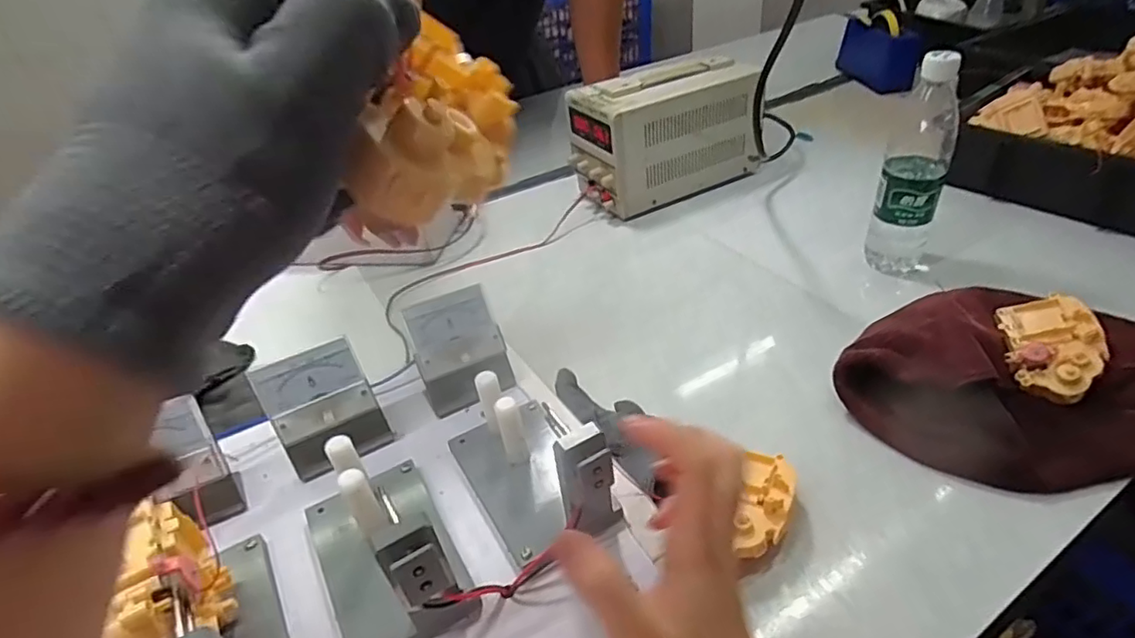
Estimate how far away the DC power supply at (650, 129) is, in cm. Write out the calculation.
Edge pixels: (570, 140), (754, 140)
Actual size ≈ 26.6 cm
Apparent size = 754 − 570 = 184 px
Focal length ≈ 590 px
Distance from the camera = focal length × actual size ÷ apparent size = 590 × 26.6 ÷ 184 = 85.3 cm
